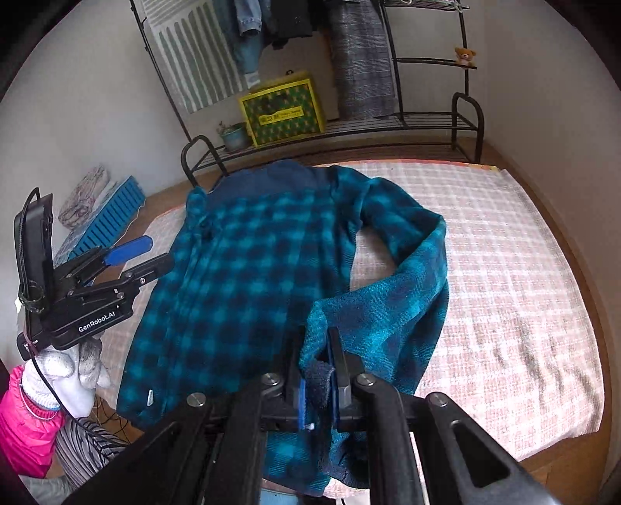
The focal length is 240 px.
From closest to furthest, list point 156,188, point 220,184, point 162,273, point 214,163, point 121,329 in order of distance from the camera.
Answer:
point 162,273 → point 121,329 → point 220,184 → point 214,163 → point 156,188

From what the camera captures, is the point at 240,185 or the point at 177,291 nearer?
the point at 177,291

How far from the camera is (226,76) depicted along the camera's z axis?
2.524 feet

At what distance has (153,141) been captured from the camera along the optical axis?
4.565ft

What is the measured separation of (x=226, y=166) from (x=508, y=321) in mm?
1736

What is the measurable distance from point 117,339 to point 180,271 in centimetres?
27.4

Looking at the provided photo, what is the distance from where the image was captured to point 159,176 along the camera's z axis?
5.498 ft

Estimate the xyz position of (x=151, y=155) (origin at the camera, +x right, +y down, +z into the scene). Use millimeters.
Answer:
(-1359, -965, 1494)

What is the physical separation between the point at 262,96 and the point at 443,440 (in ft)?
3.71

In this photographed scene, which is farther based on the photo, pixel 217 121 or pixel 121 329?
pixel 217 121

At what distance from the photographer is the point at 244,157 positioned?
1502 mm

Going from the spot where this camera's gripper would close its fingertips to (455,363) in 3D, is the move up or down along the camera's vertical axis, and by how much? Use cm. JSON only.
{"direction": "down", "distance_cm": 8.3}

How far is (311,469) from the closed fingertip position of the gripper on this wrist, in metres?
0.20

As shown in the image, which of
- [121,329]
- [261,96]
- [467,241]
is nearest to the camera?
[467,241]

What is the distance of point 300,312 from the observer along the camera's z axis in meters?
0.33

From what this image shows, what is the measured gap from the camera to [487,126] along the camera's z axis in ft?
3.46

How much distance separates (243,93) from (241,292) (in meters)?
1.10

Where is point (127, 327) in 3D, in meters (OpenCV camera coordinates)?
(-0.455, 0.142, 0.443)

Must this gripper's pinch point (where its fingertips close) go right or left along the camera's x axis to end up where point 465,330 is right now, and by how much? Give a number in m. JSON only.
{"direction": "right", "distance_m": 0.208}

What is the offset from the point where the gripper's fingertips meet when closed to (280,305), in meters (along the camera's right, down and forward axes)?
(-0.048, 0.017, 0.217)

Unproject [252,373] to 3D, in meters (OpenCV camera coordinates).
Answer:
(-0.081, 0.140, 0.294)

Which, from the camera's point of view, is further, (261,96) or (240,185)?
(261,96)

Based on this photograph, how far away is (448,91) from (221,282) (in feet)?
5.17

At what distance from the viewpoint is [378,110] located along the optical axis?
29.87 inches

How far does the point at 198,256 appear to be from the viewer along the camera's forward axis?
0.46m

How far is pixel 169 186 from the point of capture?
175.9cm

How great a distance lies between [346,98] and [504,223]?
0.68 m
